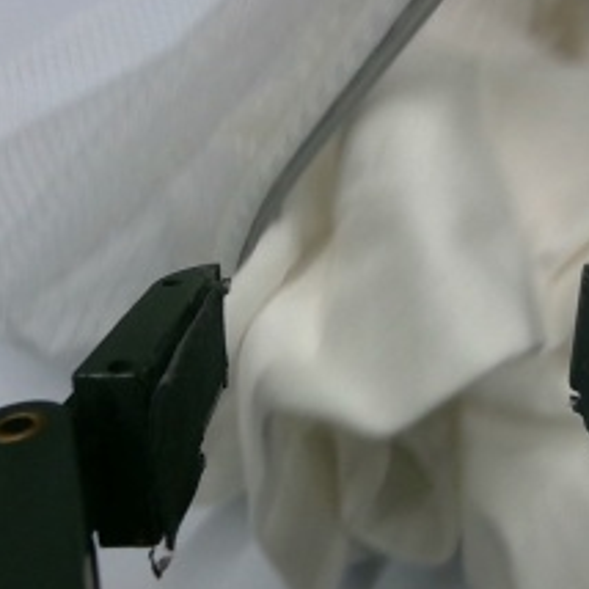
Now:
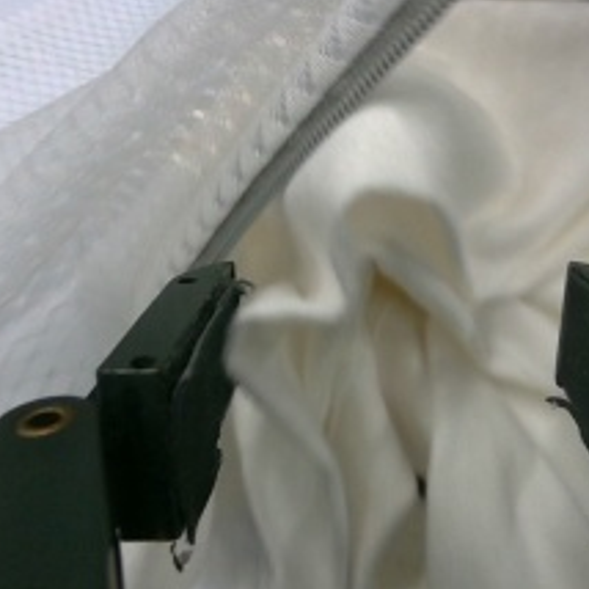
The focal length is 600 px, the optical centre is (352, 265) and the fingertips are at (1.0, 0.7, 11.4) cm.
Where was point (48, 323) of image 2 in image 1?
[134, 255]
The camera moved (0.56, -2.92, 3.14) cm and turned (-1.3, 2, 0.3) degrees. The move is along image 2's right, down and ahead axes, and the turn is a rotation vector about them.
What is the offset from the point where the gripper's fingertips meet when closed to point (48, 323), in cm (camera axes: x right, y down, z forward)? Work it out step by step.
Match in image 1: (134, 255)
Lens distortion: small
With the camera's turn undone = (134, 255) rotated by (1.3, -2, -0.3) degrees = (110, 242)
Parallax in y = 242 - 323 = -81 px
Pixels from centre = 242 - 265 = -23 px
Depth = (focal length × move down - pixels from centre × move ahead) / parallax = (600 × (-2.92) - (-23) × 3.14) / (-81) = (-1752 - (-72.22)) / (-81) = -1679.78 / (-81) = 20.7 cm
Right of the camera = (x - centre x) × depth / focal length = (48 - 352) × 20.7 / 600 = -10.5 cm
Down from the camera = (y - centre y) × depth / focal length = (323 - 265) × 20.7 / 600 = 2.0 cm
From the fingertips = (right, down, depth) - fingertips = (-10.5, 2.0, 20.7) - (1.0, 0.7, 11.4) = (-11.5, 1.3, 9.3) cm
Would the fingertips close on that exact spot? no
